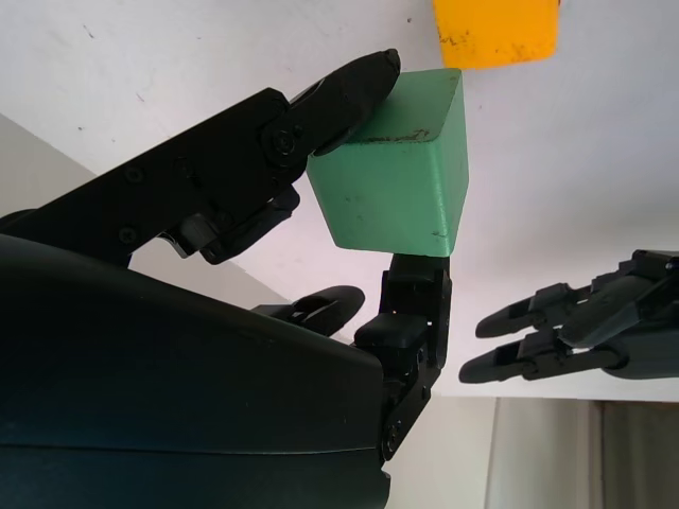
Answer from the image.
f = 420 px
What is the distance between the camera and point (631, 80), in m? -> approximately 0.256 meters
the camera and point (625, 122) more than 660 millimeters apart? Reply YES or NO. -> NO
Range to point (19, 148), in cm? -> approximately 51.3 centimeters
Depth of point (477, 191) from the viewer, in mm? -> approximately 373 millimeters
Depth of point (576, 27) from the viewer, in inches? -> approximately 9.6 inches
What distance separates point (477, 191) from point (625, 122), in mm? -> approximately 123 millimeters
